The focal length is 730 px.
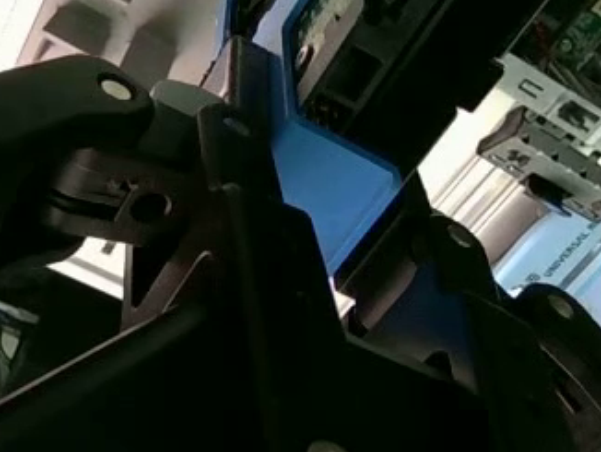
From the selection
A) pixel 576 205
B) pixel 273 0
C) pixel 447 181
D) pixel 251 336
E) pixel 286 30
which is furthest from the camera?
pixel 447 181

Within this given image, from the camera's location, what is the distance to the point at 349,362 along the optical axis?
8.3 cm

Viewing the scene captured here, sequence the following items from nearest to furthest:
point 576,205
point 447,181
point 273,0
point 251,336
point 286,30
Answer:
point 251,336 < point 286,30 < point 273,0 < point 576,205 < point 447,181

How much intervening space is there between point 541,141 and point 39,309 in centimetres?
121.9

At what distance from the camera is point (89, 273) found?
1.967 ft

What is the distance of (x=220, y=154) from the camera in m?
0.107

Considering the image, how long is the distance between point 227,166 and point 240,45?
57 mm

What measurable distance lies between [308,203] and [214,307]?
5.1 cm

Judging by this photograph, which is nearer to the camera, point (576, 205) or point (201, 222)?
point (201, 222)

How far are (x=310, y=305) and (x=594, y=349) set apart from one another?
0.056 m

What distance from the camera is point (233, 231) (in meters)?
0.090

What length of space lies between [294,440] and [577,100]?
0.980 feet

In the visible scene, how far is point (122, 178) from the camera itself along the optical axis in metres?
0.103

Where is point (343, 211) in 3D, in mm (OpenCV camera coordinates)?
(8, -3, 135)

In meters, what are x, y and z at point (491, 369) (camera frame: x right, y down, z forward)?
(0.024, 0.018, 0.094)

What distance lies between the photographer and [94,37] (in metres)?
0.458

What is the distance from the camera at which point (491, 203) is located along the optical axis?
0.569m

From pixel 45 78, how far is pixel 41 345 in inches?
52.64

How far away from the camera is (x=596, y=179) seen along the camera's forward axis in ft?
1.318

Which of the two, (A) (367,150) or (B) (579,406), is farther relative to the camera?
(A) (367,150)

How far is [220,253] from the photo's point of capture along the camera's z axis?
0.090 m

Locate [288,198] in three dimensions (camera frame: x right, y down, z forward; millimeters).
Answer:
(-2, -5, 134)

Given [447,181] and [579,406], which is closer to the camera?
[579,406]
